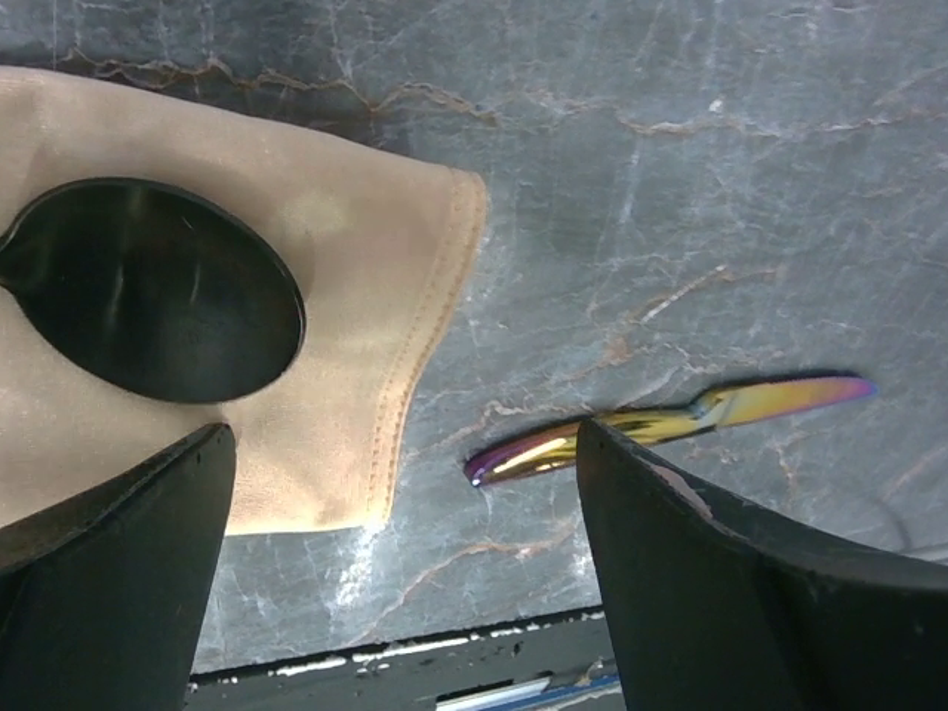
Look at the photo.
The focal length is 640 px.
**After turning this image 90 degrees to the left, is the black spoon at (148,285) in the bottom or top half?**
bottom

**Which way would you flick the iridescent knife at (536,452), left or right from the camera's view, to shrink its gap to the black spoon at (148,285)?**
left

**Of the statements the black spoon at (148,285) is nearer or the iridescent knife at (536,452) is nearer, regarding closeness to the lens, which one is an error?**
the iridescent knife is nearer

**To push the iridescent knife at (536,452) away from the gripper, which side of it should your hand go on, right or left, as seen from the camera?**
left

